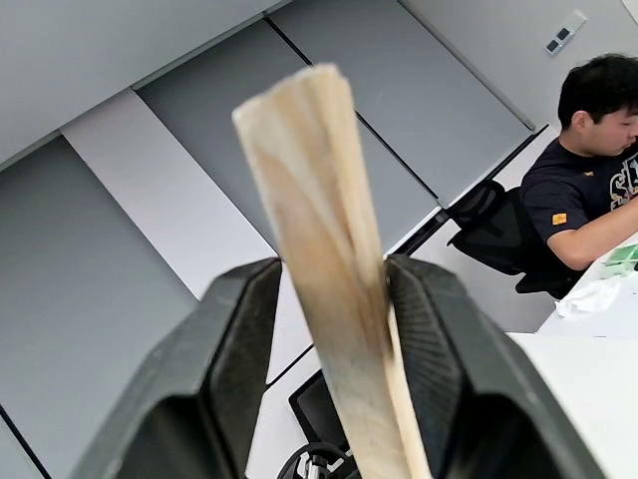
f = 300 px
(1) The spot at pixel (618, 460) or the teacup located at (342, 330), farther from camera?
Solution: Not in the image.
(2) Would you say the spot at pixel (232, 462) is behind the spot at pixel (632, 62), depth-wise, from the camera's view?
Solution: No.
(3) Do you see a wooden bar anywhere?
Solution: Yes.
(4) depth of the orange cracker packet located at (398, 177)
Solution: Not in frame.
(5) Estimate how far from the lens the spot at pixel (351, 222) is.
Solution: 81 millimetres.
